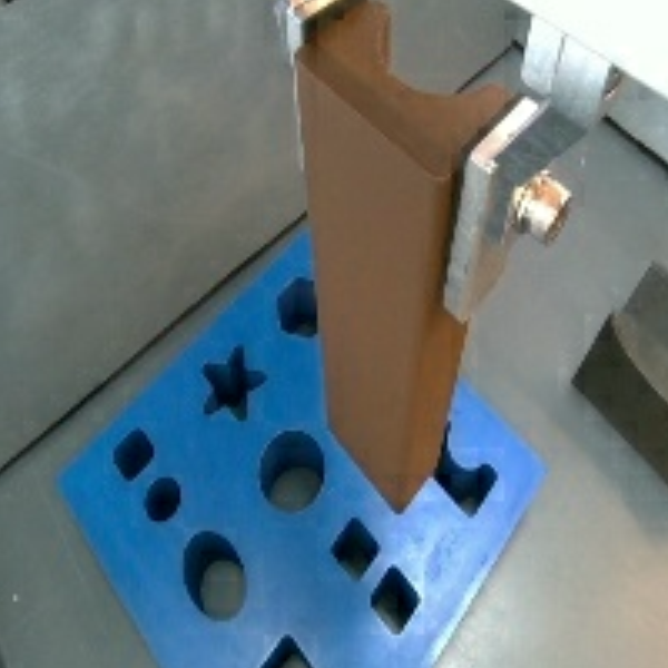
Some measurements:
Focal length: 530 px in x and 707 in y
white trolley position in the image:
no white trolley visible
